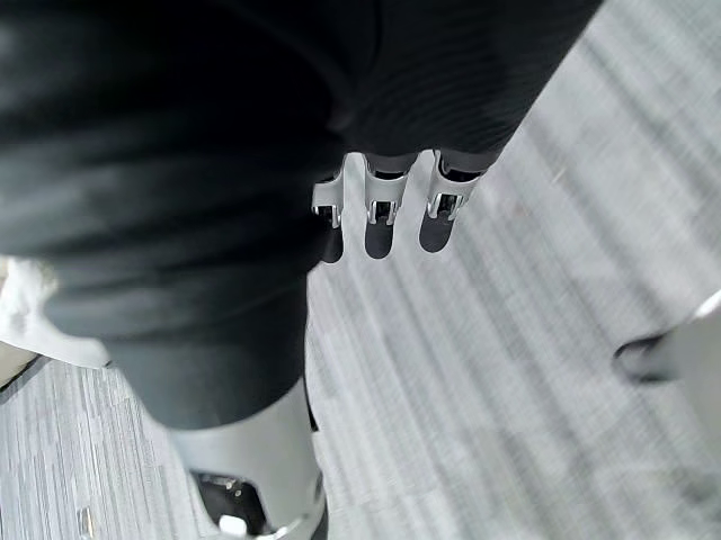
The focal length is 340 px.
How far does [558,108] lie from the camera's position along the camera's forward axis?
548 millimetres

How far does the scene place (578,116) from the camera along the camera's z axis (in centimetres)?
53.5

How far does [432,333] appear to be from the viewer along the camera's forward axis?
24.45 inches

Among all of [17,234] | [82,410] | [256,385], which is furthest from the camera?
[82,410]

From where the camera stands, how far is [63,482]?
54.39 inches

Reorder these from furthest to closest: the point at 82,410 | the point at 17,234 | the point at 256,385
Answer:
the point at 82,410 → the point at 256,385 → the point at 17,234

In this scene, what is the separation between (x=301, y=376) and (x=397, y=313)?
1.940 feet

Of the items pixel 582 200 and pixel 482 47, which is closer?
pixel 482 47

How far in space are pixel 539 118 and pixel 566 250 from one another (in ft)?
0.742

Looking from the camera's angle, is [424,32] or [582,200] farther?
[582,200]

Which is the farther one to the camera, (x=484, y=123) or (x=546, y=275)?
(x=546, y=275)

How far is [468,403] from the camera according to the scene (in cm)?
58.2

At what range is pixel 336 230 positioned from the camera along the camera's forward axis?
0.525 ft

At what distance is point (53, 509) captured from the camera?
1.420 meters

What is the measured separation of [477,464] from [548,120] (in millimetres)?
583

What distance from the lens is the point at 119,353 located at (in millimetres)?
59

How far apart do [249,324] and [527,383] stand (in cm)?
58.4

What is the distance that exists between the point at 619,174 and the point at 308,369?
667 mm

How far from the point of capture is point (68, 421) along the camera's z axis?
4.540 feet

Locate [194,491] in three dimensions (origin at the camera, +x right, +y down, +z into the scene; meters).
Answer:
(-0.444, 0.575, 0.935)

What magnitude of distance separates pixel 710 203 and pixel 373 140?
2.002 ft

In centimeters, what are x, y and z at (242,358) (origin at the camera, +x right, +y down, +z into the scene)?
(-2.1, 1.4, 6.4)

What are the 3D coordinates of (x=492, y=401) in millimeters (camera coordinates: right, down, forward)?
(231, 194, 563)
